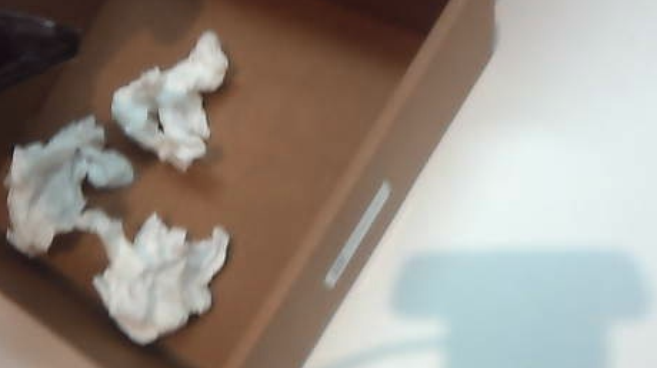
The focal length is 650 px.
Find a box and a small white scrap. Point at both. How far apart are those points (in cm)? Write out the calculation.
Box: pixel (356, 40), depth ≈ 28.4 cm
Small white scrap: pixel (159, 109), depth ≈ 29.3 cm
Gap across the image ≈ 9.2 cm
Depth gap = 29.3 - 28.4 = 0.9 cm
Total distance = sqrt(gap across the image^2 + depth gap^2) = sqrt(9.2^2 + 0.9^2) = 9.2 cm
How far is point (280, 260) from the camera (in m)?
0.273
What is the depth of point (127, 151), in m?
0.311
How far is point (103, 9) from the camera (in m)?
0.336
